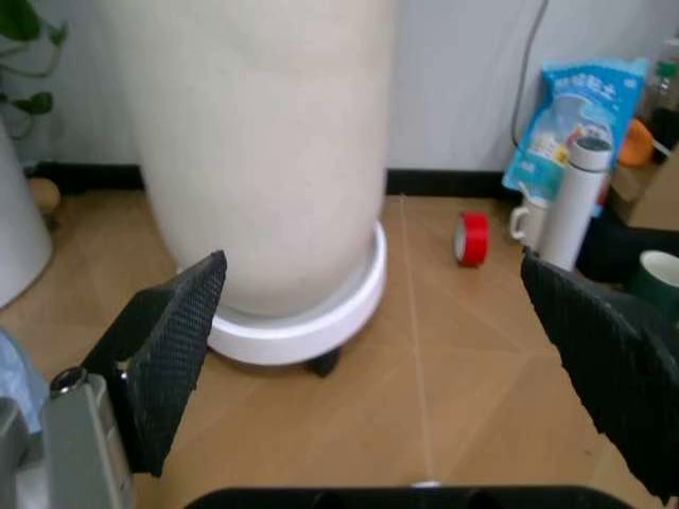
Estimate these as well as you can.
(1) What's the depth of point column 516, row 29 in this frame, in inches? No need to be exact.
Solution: 32 inches
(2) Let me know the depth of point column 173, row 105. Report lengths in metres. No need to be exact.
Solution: 0.38 metres
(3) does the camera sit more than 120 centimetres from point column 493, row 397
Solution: no
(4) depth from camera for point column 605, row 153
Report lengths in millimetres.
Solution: 623 millimetres
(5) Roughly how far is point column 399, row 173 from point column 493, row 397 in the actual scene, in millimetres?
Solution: 538 millimetres
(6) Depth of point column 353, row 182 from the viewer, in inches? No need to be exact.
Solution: 18 inches
